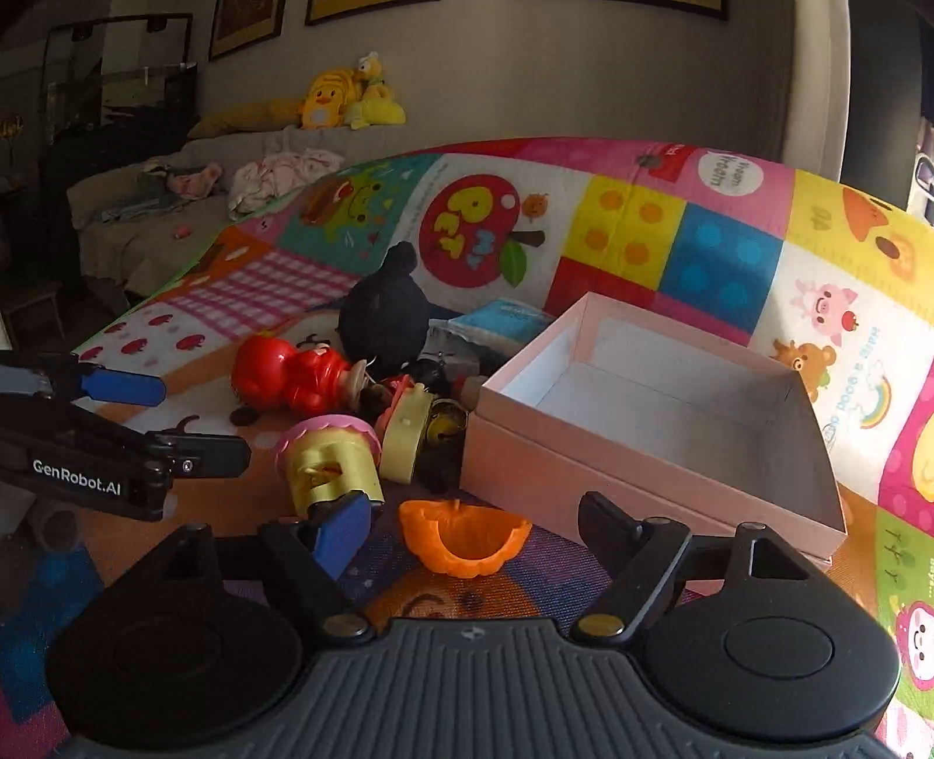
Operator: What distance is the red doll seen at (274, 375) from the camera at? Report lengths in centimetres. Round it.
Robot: The camera is 26 cm from the red doll seen at (274, 375).
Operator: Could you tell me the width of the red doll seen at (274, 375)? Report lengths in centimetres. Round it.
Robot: The red doll seen at (274, 375): about 4 cm.
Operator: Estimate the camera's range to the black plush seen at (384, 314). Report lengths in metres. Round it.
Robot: Roughly 0.30 m from the viewpoint.
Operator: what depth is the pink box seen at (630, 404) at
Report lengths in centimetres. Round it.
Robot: It's 33 cm away.
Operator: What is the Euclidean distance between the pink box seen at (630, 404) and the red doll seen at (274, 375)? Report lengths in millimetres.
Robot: 263 mm or so.
